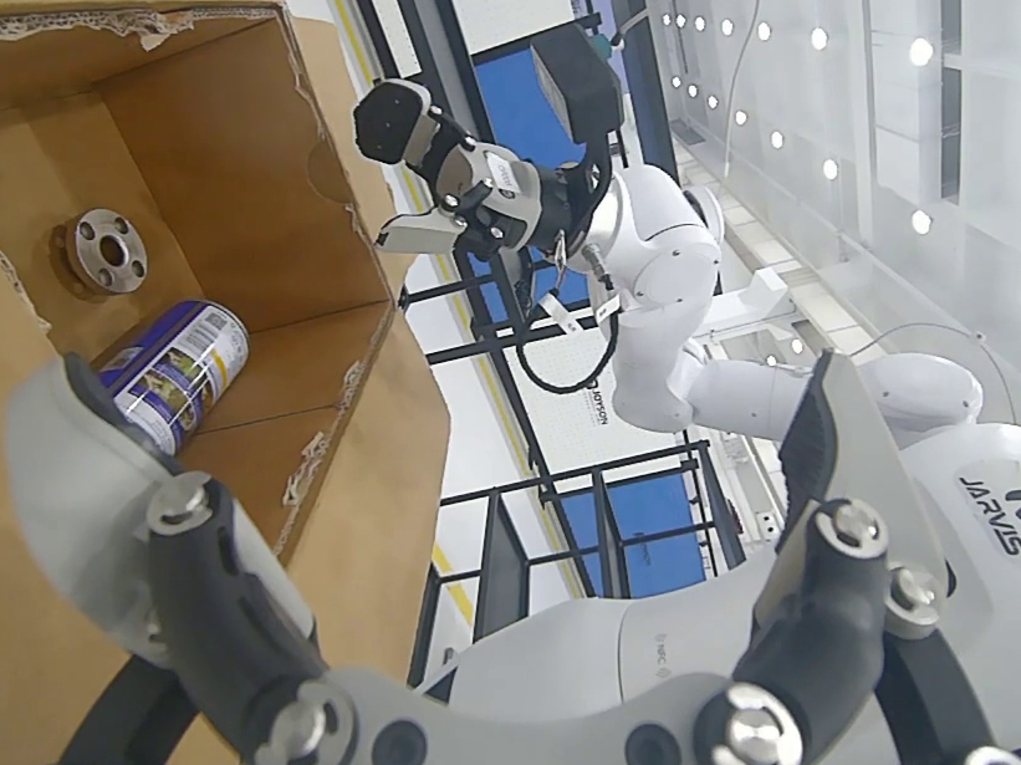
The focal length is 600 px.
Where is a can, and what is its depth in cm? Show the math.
Location: (173, 368)
Edges: (145, 330), (217, 402)
Apparent size = √((217 - 145)² + (402 - 330)²) = 102 px
Actual size ≈ 6.3 cm
Depth = focal length · actual size / apparent size = 600 · 6.3 / 102 = 37.1 cm
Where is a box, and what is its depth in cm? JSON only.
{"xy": [244, 163], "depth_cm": 44.1}
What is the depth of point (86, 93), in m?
0.408
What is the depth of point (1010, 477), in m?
0.419
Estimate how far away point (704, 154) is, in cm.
687.3
